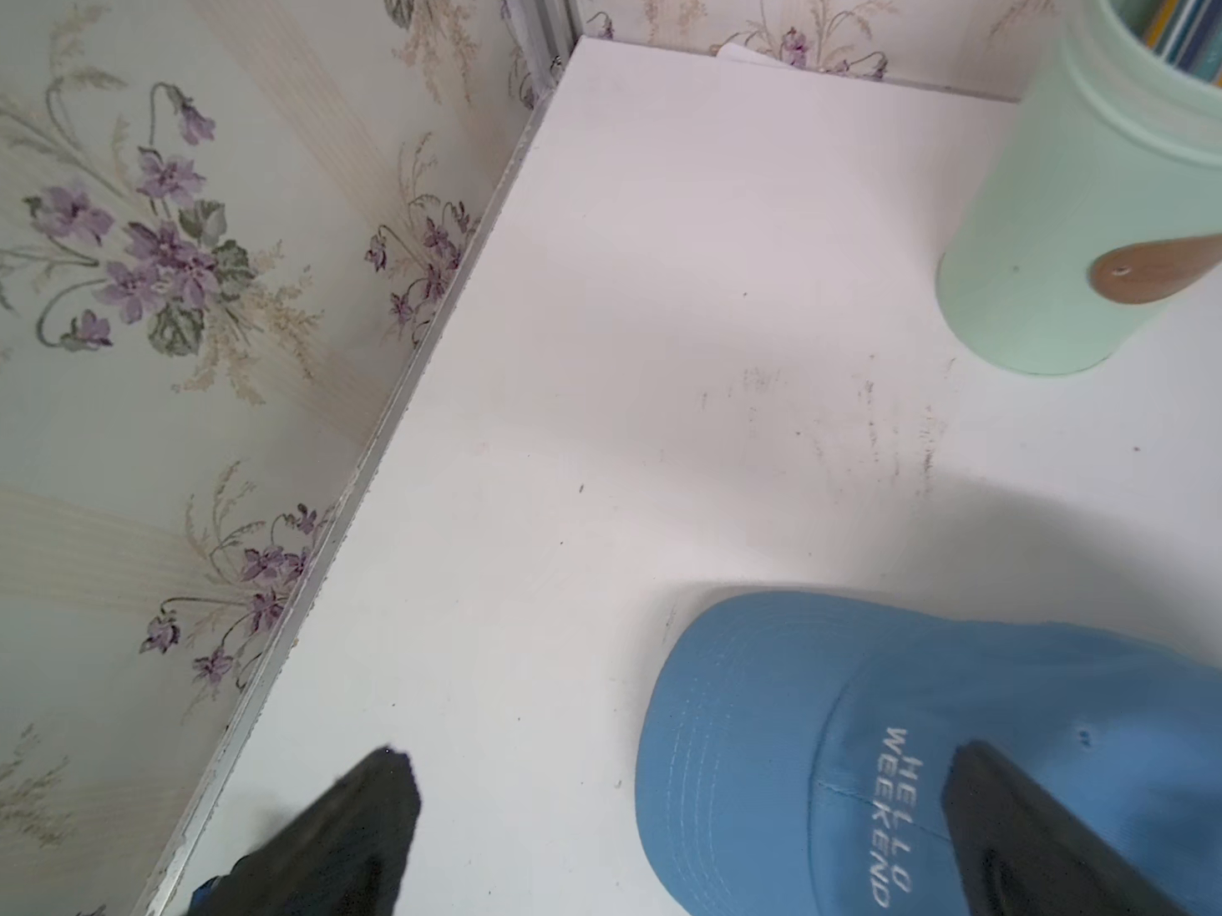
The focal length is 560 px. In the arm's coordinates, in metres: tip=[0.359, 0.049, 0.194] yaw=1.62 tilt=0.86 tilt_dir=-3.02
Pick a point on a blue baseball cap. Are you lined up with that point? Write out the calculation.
Blue baseball cap: pixel (818, 704)
Going straight down, the gripper lands at: (710, 728)
Error right in the picture ≈ 0.043 m
Error up in the picture ≈ 0.009 m
Picture right, in the arm's axes = (cos(yaw), sin(yaw)) = (cos(1.62), sin(1.62)) = (-0.049, 0.999)
Picture up, in the arm's axes = (-sin(yaw), cos(yaw)) = (-0.999, -0.049)
Move = error right · picture right + error up · picture up = 0.043 · (-0.049, 0.999) + 0.009 · (-0.999, -0.049) = (-0.011, 0.043) m
Target = tip + move = (0.359, 0.049) + (-0.011, 0.043) = (0.348, 0.092) m
Distance to move = √((-0.011)² + 0.043²) = 0.044 m
Lined up (within 0.02 m)? 0.044 ≥ 0.02, so no
